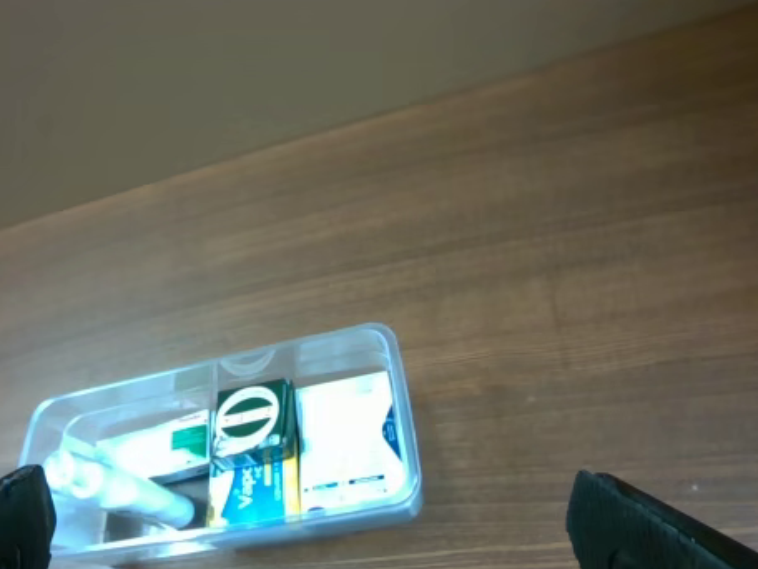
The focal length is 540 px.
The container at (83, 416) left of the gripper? Yes
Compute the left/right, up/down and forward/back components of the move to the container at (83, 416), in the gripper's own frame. Left 8.5 inches, down 8.8 inches and forward 12.4 inches
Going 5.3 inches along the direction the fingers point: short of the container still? Yes
